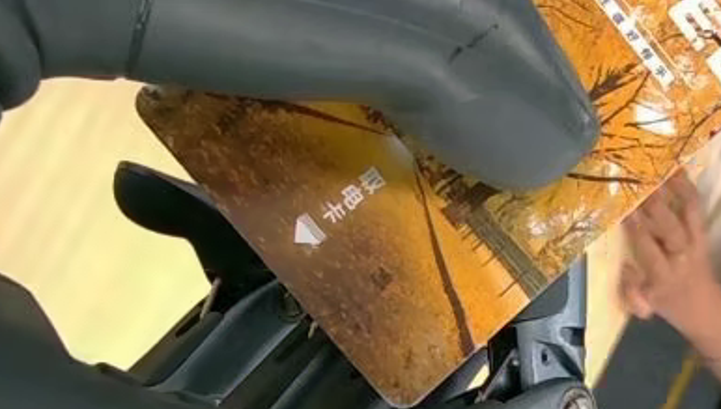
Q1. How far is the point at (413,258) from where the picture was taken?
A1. Roughly 4.8 inches.

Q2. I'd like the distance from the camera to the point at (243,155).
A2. Roughly 5.0 inches.

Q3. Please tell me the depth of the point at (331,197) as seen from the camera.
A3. Roughly 4.9 inches.

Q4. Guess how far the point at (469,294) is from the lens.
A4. Roughly 4.7 inches.

